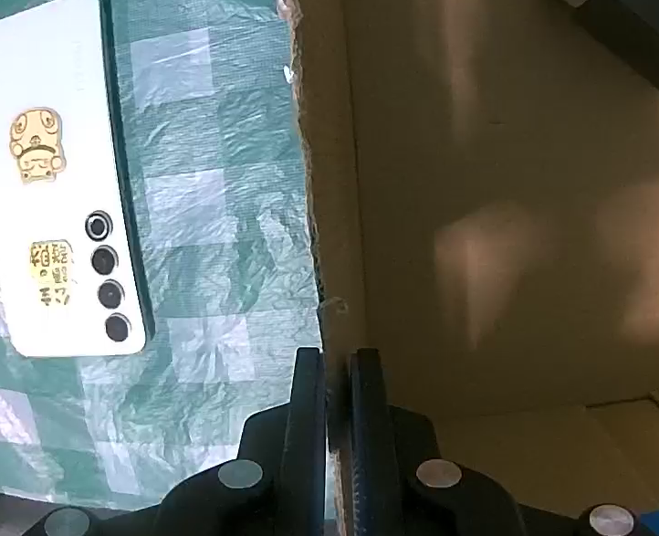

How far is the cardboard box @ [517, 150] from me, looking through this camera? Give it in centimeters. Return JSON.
{"answer_cm": 20.3}
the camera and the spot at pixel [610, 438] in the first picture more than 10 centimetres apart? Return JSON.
{"answer": true}
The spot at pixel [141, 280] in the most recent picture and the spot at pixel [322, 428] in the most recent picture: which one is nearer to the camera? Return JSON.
{"answer": "spot at pixel [322, 428] in the most recent picture"}
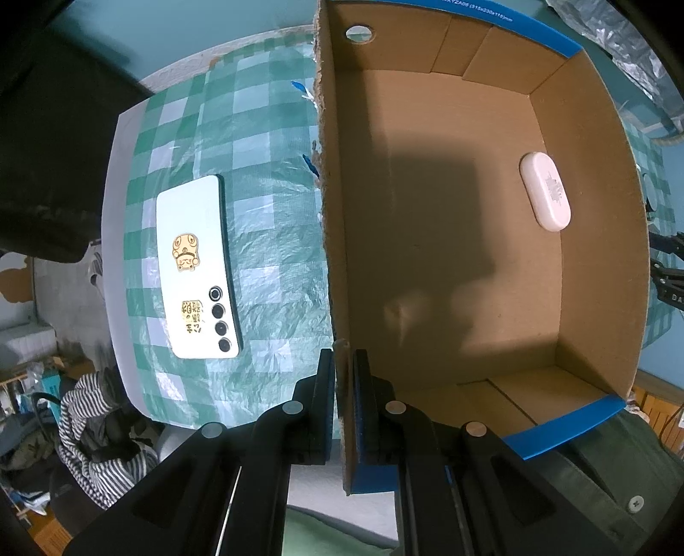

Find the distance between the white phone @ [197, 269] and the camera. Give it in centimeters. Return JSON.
{"answer_cm": 20.0}
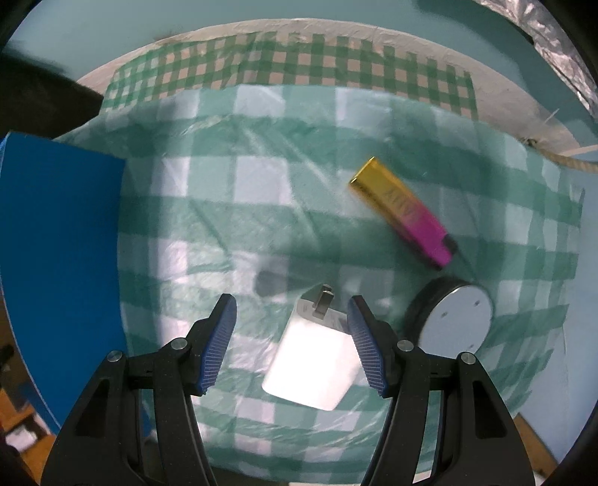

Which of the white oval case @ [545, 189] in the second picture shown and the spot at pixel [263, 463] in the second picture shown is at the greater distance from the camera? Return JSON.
{"answer": "white oval case @ [545, 189] in the second picture shown"}
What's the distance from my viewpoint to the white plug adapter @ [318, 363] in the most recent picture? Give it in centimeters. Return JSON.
{"answer_cm": 11.1}
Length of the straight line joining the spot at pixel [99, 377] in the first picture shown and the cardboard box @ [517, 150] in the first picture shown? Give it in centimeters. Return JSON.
{"answer_cm": 20.4}
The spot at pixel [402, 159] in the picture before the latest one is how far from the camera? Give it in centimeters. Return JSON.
{"answer_cm": 18.9}
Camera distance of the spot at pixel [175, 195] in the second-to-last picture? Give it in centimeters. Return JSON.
{"answer_cm": 19.5}
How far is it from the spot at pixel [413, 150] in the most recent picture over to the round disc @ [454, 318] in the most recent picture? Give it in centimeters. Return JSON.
{"answer_cm": 10.4}
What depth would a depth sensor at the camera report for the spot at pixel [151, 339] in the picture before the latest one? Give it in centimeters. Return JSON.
{"answer_cm": 21.3}
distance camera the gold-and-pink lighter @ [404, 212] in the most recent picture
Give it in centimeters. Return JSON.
{"answer_cm": 11.8}
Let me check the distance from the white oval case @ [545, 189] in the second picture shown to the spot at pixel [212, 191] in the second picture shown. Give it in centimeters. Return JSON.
{"answer_cm": 28.8}
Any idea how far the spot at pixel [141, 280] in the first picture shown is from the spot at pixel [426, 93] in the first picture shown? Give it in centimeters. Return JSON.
{"answer_cm": 13.9}
